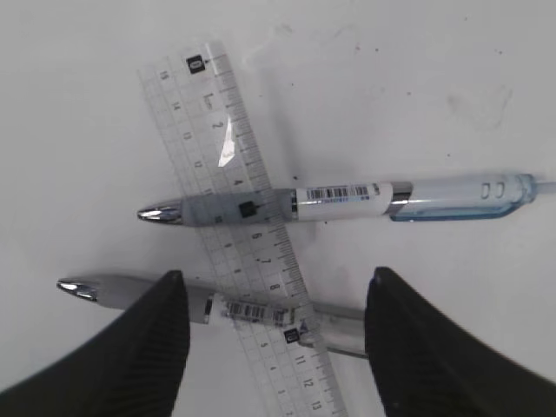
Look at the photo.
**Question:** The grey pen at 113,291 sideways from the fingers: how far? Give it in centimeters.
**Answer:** Around 5.8 cm left.

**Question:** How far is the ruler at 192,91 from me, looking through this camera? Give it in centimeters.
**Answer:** It's roughly 13.9 cm from the lens.

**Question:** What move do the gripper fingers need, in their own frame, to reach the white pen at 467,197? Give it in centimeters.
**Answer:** Roughly 6.8 cm right, 0.9 cm up and 3.5 cm forward.

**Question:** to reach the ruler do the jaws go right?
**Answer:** no

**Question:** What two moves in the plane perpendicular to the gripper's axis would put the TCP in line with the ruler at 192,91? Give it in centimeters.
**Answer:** The sideways and vertical offset from the gripper's axis to the ruler at 192,91 is 2.6 cm left and 4.6 cm up.

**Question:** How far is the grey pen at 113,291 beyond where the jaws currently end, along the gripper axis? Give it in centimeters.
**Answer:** That'd be 2.8 cm.

